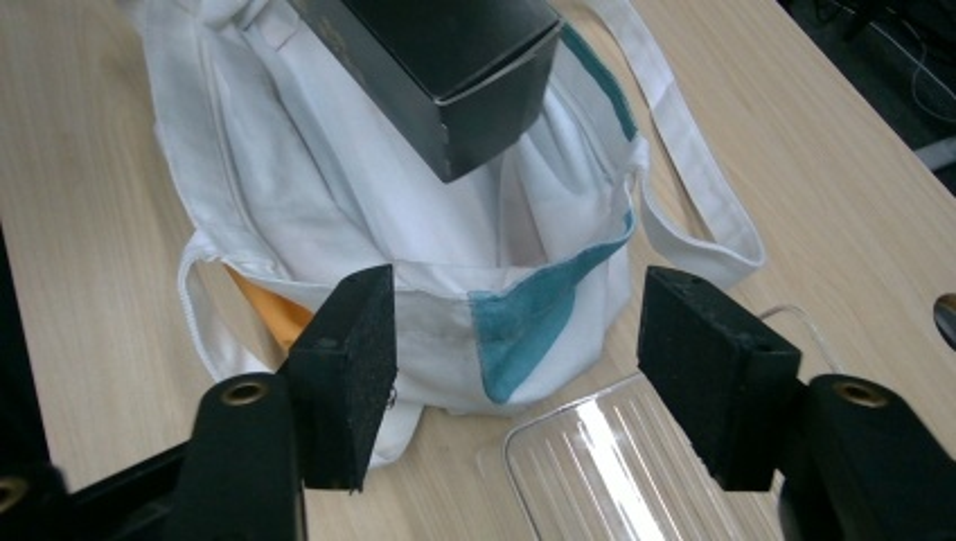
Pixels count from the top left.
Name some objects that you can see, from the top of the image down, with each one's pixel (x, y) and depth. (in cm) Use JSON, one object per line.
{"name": "black box", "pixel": [463, 80], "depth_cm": 14.0}
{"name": "white tote bag", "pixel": [479, 305], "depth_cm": 17.0}
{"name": "clear plastic tray", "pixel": [612, 463], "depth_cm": 25.8}

